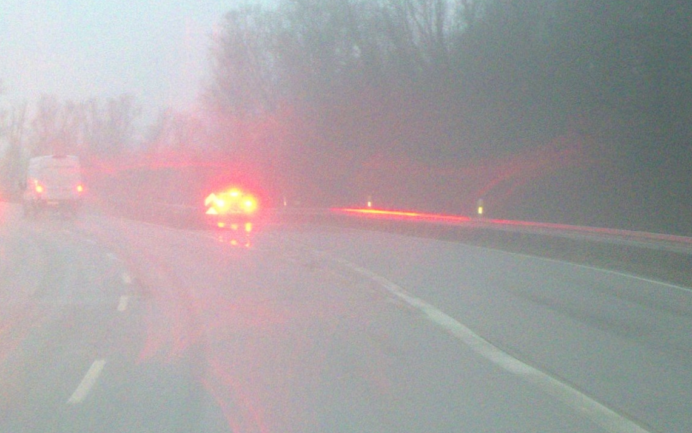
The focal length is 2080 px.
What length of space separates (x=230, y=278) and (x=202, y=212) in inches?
100

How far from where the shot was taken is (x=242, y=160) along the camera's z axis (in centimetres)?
7402

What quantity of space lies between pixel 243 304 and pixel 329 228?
4.08 m

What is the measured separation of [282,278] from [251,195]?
10.3ft

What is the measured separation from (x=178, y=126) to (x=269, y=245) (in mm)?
5306

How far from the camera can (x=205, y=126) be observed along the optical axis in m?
73.8

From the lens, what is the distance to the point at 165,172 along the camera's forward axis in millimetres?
73828

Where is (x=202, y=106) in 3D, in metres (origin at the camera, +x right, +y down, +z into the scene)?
(-5.09, -3.88, 73.90)

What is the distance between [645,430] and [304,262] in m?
60.5

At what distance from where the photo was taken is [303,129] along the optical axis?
74.1m

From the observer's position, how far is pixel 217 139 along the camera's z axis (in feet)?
243

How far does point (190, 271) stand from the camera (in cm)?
7386

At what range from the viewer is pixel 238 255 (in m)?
74.1

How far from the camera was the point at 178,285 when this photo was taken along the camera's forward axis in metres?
73.8

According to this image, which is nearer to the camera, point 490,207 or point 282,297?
point 490,207

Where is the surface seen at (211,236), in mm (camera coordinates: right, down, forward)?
(-4778, 704, 74055)

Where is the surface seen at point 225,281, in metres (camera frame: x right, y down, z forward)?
(-4.31, 2.31, 74.04)

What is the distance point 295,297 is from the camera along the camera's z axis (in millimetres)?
74103

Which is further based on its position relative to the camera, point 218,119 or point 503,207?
point 218,119

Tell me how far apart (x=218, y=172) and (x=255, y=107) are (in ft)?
8.81

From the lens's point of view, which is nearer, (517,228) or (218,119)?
(517,228)
